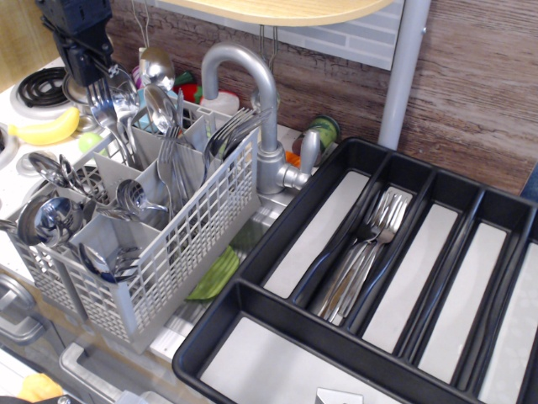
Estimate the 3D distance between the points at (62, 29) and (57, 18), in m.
0.010
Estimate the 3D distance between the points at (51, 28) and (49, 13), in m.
0.024
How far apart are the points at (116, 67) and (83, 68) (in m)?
0.036
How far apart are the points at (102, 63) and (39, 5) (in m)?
0.083
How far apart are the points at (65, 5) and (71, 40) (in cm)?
5.4
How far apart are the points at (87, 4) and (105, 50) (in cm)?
4.3
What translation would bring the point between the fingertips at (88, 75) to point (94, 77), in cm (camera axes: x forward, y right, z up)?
-0.7, 0.8, -0.4
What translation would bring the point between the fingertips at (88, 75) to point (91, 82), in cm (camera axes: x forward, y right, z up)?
-0.7, 0.5, -0.9
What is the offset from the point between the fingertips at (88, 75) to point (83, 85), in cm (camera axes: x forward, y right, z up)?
-1.0, -0.2, -1.2
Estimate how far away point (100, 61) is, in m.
0.466
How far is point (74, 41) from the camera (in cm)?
47.7
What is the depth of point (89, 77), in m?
0.504
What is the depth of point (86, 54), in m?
0.471
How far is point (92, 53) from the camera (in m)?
0.470
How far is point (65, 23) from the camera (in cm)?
44.8
